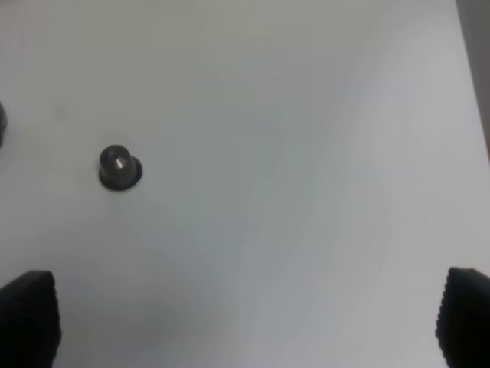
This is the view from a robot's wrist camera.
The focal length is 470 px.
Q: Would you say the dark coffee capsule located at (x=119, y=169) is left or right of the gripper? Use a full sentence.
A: The dark coffee capsule located at (x=119, y=169) is positioned to the gripper's left.
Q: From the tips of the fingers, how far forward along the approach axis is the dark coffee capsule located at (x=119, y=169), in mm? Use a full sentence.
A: Moving straight along its axis, the tool tip reaches the level of the dark coffee capsule located at (x=119, y=169) after 253 mm.
